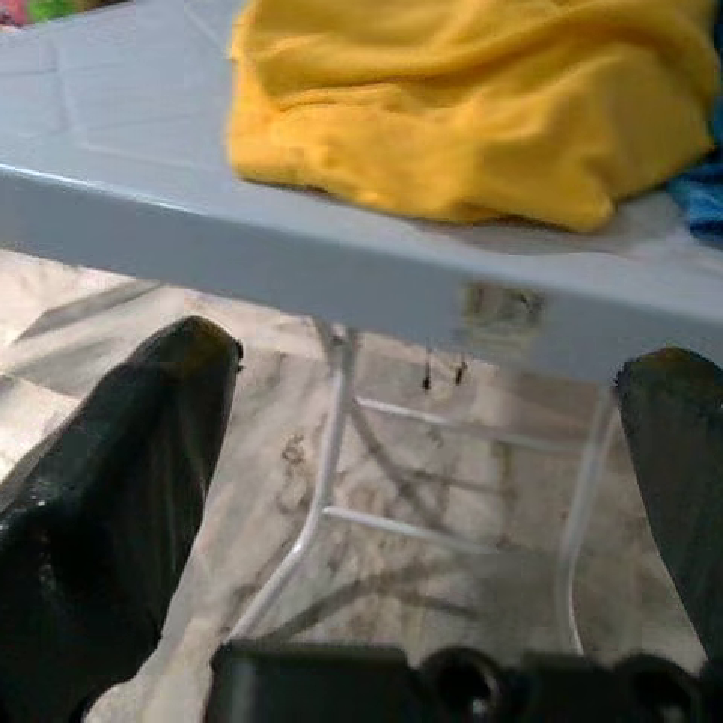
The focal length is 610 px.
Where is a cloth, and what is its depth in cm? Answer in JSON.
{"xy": [431, 109], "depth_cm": 25.4}
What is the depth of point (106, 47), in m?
0.420
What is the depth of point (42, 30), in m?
0.453
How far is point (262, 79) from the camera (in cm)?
28.6
